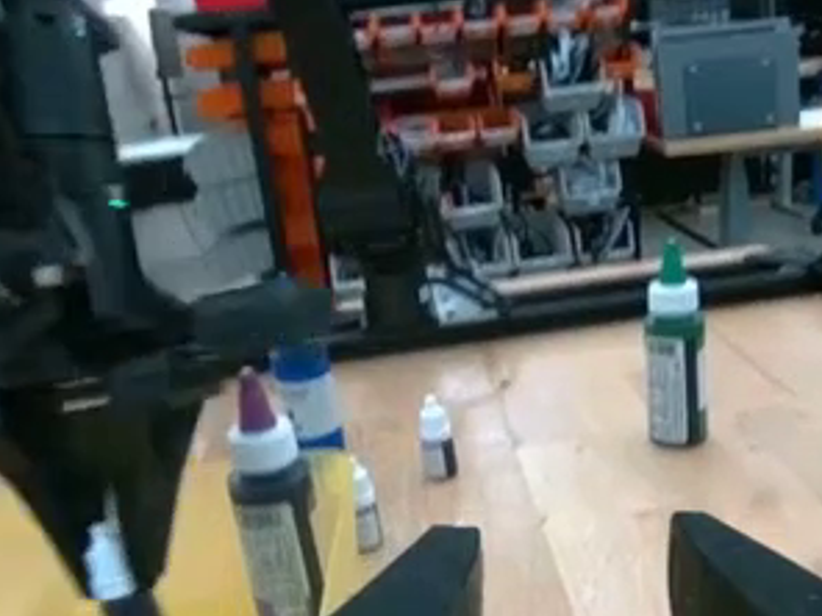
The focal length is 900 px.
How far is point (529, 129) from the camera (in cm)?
227.6
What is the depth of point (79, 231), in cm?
27.4
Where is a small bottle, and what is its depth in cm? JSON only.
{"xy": [673, 295], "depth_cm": 50.4}
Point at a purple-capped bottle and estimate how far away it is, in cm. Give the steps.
Position in the image: (273, 481)
Opposite edges: (233, 512), (313, 498)
Apparent size = sqrt((313 - 233)^2 + (512 - 498)^2) = 81 px
Actual size: about 3.2 cm
Depth = focal length * actual size / apparent size = 900 * 3.2 / 81 = 35.6 cm
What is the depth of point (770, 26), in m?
2.234
